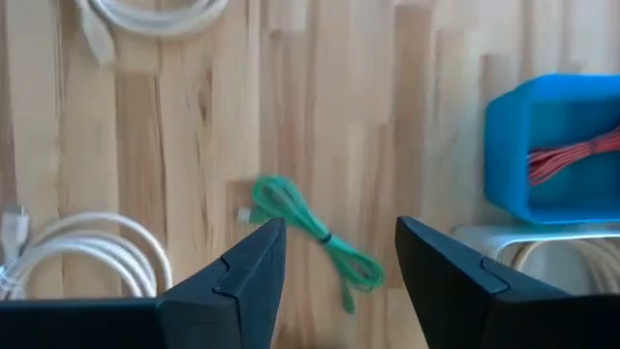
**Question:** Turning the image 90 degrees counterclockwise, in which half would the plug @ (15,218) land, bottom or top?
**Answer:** bottom

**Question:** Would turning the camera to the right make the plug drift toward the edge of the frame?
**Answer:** yes

